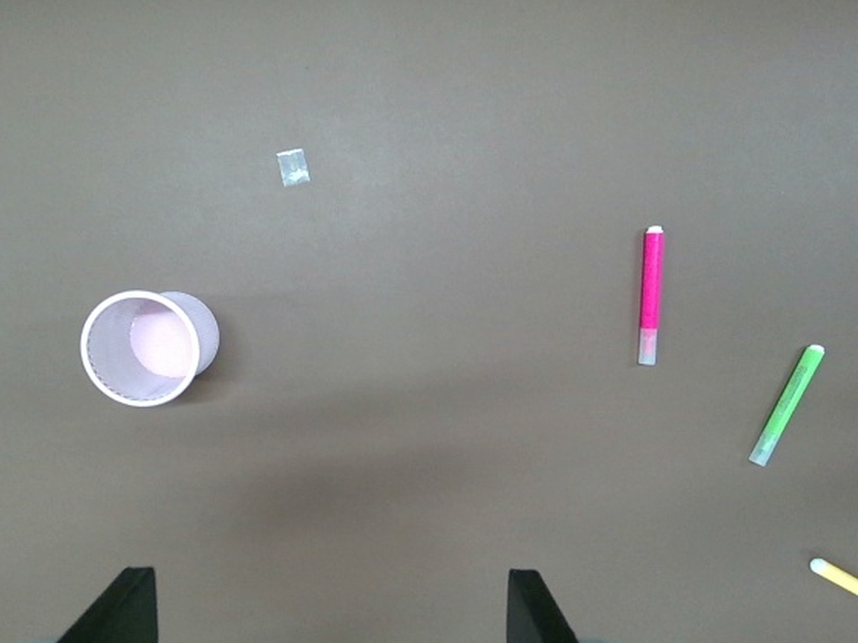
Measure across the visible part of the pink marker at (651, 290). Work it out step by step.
Actual size: about 13.0 cm
Endpoints: (647, 364), (655, 226)
Size in the image = sqrt((655 - 647)^2 + (364 - 226)^2) = 138 px
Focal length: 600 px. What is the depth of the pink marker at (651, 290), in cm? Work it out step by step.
Distance = focal length * actual size / size in the image = 600 * 13.0 / 138 = 56.5 cm
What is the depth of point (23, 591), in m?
0.579
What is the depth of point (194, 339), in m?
0.461
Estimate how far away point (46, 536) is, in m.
0.572
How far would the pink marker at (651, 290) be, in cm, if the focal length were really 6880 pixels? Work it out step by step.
Distance = focal length * actual size / size in the image = 6880 * 13.0 / 138 = 648.1 cm
